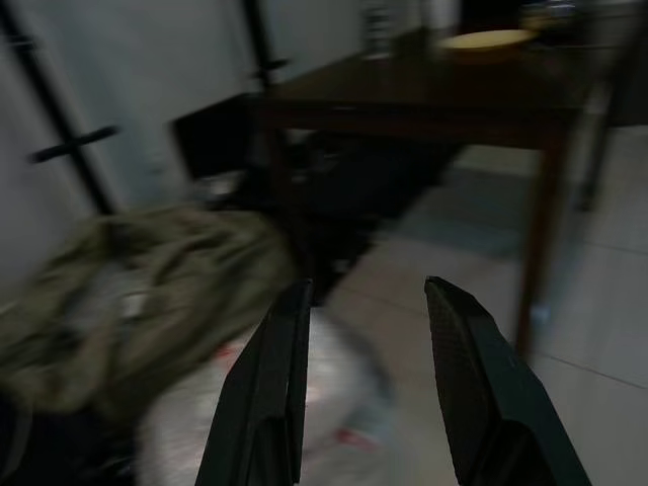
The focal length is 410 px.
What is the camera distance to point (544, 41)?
0.945 meters

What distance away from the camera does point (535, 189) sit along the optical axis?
649 mm

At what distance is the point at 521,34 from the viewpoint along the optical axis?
0.985 meters

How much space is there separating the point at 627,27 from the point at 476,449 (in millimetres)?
1180

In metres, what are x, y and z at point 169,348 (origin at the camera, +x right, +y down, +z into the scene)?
(-0.306, 0.213, 0.806)

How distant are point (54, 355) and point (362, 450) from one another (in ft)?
2.109

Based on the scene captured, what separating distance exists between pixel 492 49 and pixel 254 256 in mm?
702

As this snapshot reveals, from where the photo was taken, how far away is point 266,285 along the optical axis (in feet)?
3.117

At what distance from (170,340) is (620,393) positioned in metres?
0.951

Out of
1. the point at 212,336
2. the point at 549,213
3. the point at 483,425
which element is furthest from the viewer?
the point at 212,336

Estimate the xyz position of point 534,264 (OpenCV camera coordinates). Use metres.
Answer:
(0.363, 0.043, 0.717)

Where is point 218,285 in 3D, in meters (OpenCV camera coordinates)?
(-0.225, 0.094, 0.861)

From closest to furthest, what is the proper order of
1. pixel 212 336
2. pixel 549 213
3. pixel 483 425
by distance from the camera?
pixel 483 425, pixel 549 213, pixel 212 336

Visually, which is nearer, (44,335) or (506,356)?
(506,356)

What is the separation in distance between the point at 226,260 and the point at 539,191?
61.8 centimetres

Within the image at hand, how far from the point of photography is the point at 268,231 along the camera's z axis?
100.5 cm

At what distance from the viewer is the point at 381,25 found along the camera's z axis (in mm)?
1046

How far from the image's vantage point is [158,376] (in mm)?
815

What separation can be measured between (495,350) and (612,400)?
1042mm

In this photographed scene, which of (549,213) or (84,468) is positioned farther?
(84,468)

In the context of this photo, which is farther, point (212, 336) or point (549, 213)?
point (212, 336)

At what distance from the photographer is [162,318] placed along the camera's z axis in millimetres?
792

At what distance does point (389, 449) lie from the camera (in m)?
0.884
